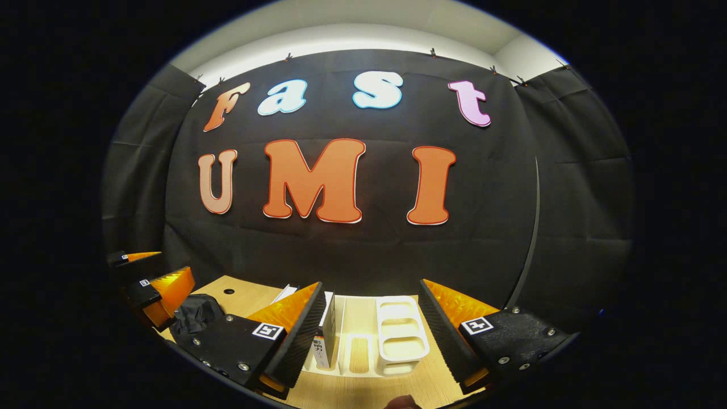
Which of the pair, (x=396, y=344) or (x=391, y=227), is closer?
(x=396, y=344)

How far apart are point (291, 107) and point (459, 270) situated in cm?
105.1

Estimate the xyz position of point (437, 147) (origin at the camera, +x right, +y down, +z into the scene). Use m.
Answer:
(0.262, -0.253, 0.589)

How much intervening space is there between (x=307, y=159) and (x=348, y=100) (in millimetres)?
311

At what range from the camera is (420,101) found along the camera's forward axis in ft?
1.902

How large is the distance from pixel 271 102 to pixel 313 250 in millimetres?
745

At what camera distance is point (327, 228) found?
642 millimetres

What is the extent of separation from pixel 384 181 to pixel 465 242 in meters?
0.431

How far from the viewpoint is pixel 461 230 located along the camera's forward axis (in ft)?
2.092

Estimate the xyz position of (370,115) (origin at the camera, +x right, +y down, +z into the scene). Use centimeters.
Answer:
(2.0, -39.0, 58.6)

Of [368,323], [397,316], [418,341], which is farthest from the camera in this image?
[368,323]

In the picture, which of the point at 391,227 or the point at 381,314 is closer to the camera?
the point at 381,314

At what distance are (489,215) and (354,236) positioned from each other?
56.1 cm

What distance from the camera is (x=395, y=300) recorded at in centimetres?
43.1

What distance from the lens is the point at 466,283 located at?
675 mm

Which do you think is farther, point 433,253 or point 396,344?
point 433,253

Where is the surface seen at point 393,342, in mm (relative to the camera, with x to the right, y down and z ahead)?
(64, 329, 290)

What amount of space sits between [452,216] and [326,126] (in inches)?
23.55

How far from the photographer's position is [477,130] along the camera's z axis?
58.9 cm

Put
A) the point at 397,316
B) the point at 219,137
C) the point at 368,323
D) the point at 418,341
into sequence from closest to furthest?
the point at 418,341
the point at 397,316
the point at 368,323
the point at 219,137

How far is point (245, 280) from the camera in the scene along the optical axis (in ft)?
2.324

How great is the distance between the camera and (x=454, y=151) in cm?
59.5

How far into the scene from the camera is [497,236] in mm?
640
